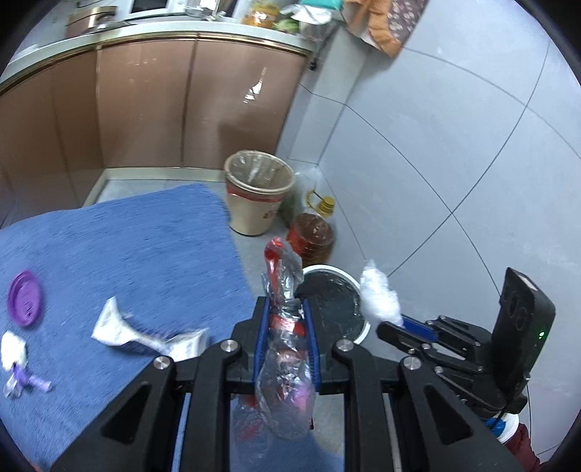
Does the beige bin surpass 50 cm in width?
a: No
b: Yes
a: No
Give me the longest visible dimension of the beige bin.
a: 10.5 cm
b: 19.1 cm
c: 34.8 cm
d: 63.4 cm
c: 34.8 cm
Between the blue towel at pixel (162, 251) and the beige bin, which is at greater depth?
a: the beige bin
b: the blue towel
a: the beige bin
